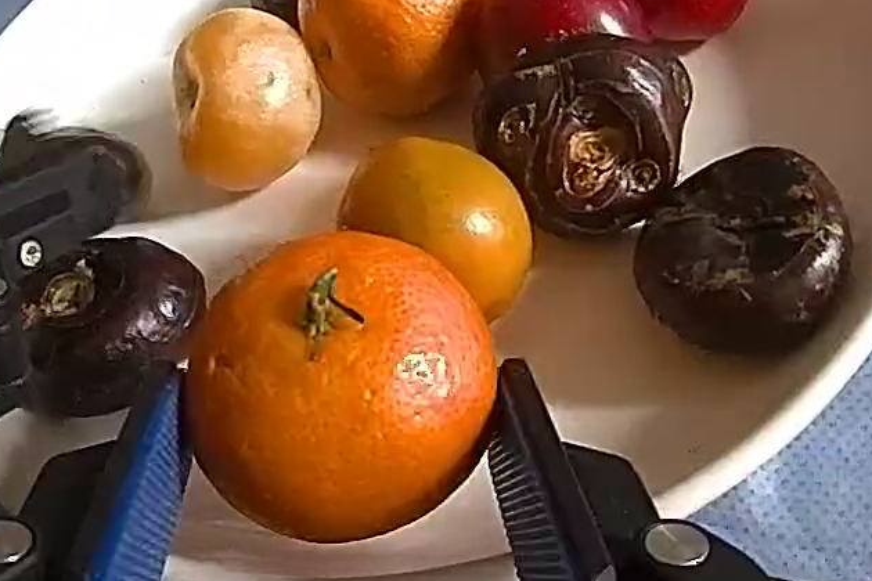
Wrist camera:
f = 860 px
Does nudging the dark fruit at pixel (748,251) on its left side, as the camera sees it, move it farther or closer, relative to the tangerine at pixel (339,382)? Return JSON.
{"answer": "farther"}

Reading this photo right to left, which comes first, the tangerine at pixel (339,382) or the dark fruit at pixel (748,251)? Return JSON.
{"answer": "the dark fruit"}

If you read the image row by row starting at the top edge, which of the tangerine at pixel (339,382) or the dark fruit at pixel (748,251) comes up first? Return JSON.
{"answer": "the dark fruit"}

